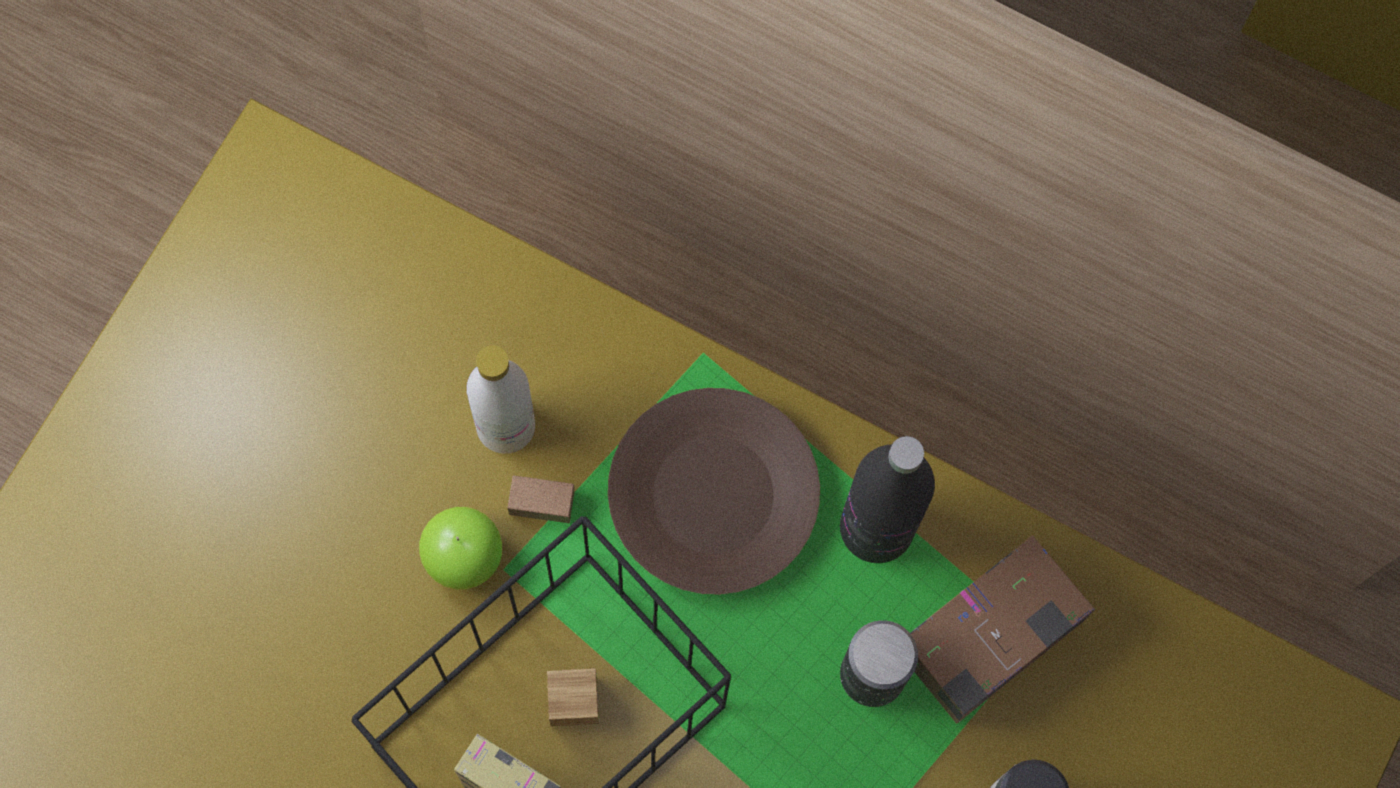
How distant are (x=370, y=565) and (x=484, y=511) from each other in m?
0.126

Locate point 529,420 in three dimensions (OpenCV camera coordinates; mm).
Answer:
(-169, 26, 2484)

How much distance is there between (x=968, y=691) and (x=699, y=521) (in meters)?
0.322

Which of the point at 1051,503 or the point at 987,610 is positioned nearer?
the point at 987,610

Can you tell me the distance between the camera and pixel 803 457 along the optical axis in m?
2.523

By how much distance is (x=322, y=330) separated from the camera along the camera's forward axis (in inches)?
101.27

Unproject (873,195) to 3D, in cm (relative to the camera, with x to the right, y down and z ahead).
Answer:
(19.9, -22.8, 287.3)

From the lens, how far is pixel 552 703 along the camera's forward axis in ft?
7.951

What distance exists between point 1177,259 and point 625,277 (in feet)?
3.172

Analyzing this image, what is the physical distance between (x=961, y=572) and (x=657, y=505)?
0.314m

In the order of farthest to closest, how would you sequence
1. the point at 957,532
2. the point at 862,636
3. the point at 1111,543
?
1. the point at 1111,543
2. the point at 957,532
3. the point at 862,636

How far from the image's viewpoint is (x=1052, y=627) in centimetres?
243.6

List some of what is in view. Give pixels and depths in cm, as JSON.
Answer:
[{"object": "plate", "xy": [713, 491], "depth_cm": 252.9}]

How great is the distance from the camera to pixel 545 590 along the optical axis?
2.495 m

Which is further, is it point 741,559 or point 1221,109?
point 1221,109

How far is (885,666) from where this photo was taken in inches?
93.10

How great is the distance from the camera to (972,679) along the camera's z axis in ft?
7.941

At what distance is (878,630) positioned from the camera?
2.374 m
